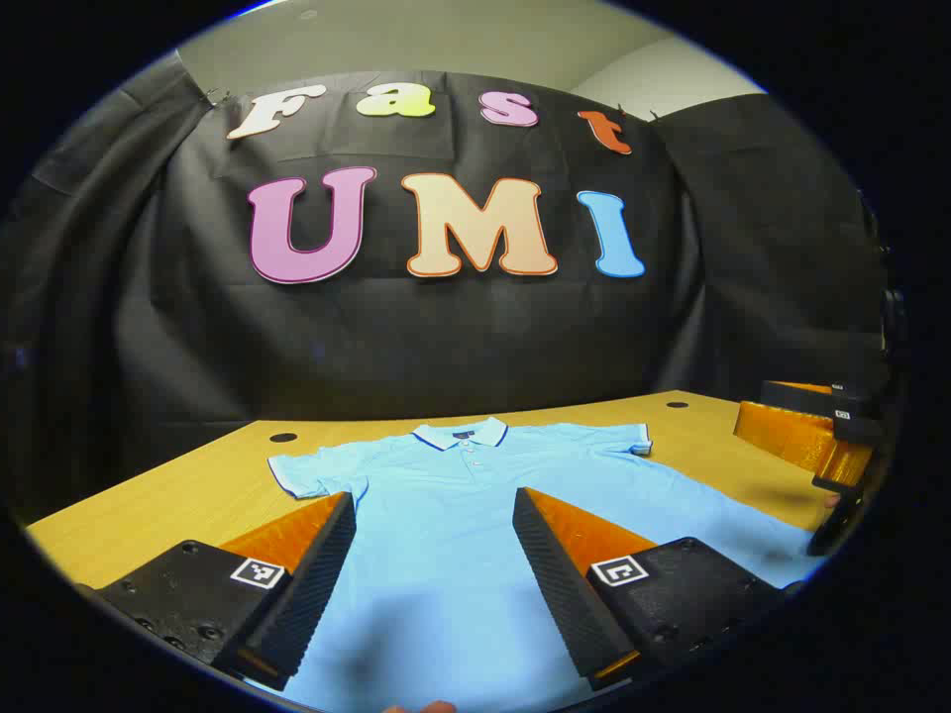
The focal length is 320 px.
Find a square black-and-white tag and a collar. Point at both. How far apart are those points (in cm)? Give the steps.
Square black-and-white tag: pixel (258, 572), depth: about 5.6 cm
Collar: pixel (490, 429), depth: about 48.9 cm
Offset in the image plane: about 14.6 cm
Depth offset = 48.9 - 5.6 = 43.3 cm
Distance = sqrt(offset in the image plane^2 + depth offset^2) = sqrt(14.6^2 + 43.3^2) = 45.7 cm
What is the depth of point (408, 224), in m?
0.62
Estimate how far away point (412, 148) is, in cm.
60.6
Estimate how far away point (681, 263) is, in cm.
64.6
